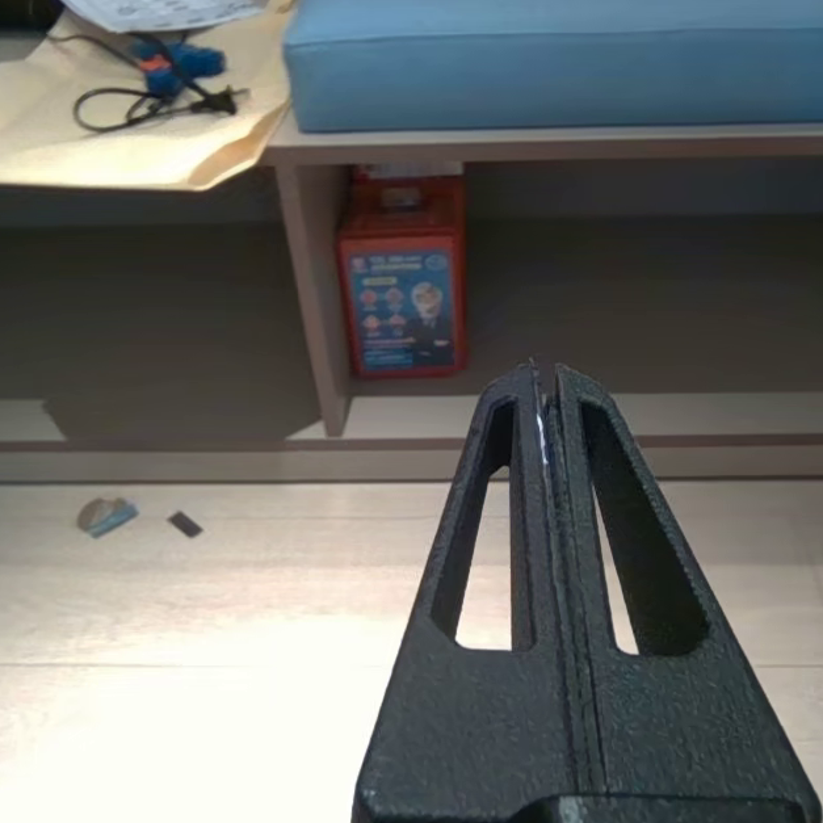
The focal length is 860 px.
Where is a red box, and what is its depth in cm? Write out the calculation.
Location: (398, 243)
Opposite edges: (401, 208), (404, 376)
Size in pixels = √((404 - 401)² + (376 - 208)²) = 168 px
True size ≈ 19.7 cm
Distance = focal length × true size / size in pixels = 860 × 19.7 / 168 = 100.8 cm
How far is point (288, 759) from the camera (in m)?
0.771
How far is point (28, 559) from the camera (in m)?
0.940
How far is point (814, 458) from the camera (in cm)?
98.3
